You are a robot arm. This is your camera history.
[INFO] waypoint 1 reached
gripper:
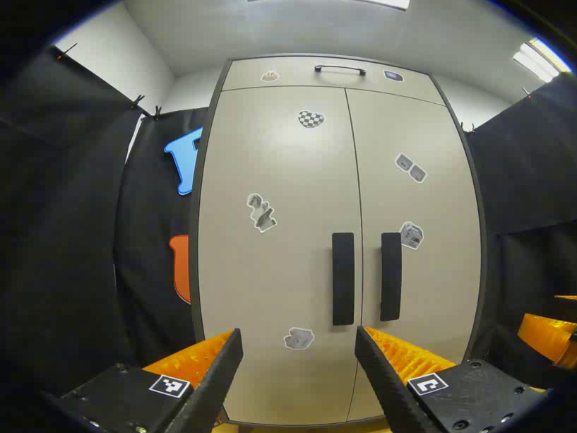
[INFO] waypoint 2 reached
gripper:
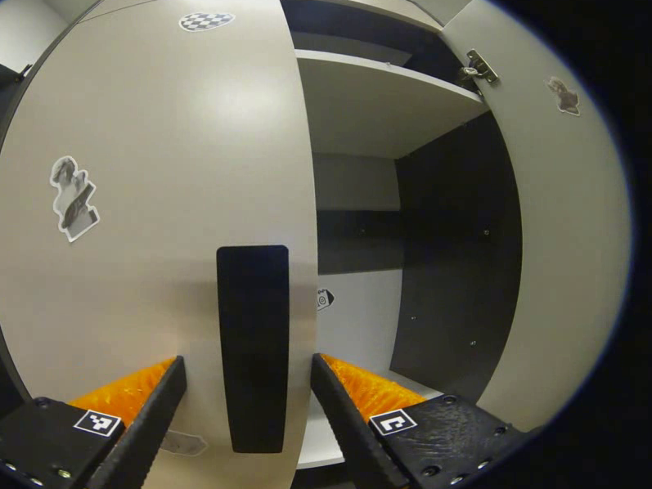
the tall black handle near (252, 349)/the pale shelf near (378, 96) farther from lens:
pale shelf
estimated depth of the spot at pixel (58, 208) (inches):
3.6
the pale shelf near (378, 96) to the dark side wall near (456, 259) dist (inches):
10.3
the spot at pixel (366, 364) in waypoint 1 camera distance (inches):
4.0
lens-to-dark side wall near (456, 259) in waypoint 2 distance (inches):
13.8
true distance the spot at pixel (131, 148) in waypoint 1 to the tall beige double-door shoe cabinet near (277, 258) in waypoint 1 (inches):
35.3
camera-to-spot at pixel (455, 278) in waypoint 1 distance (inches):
11.3
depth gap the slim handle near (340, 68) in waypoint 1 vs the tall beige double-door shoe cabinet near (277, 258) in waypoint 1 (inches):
2.7
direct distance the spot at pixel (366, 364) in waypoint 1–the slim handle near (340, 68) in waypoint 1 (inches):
21.4
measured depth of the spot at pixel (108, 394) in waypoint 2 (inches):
2.5
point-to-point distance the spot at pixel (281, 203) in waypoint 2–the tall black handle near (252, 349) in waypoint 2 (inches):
3.2
